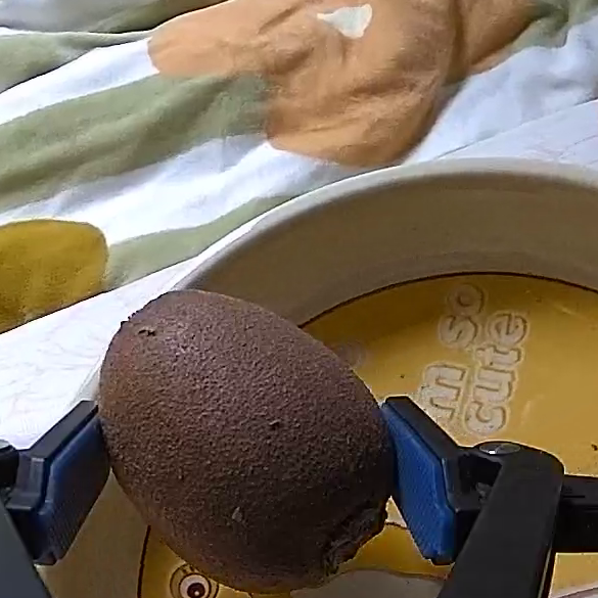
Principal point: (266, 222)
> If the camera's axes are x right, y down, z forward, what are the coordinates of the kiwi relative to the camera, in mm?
1, 33, 122
